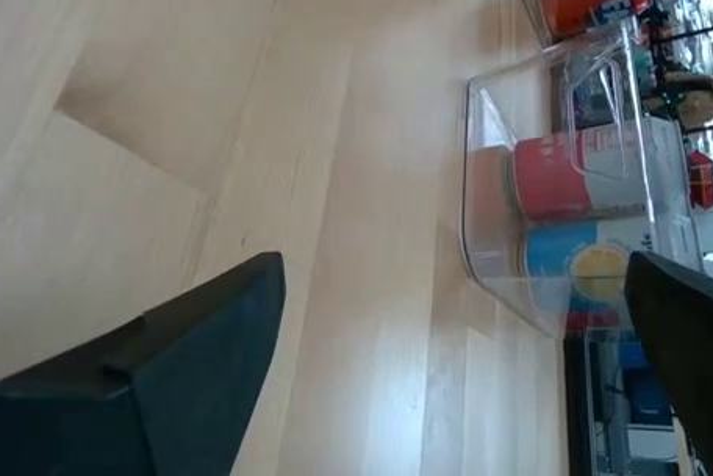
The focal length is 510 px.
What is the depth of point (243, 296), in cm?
8.3
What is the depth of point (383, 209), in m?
0.229
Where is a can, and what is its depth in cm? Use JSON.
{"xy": [577, 254], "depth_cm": 36.3}
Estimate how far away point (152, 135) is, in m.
0.131
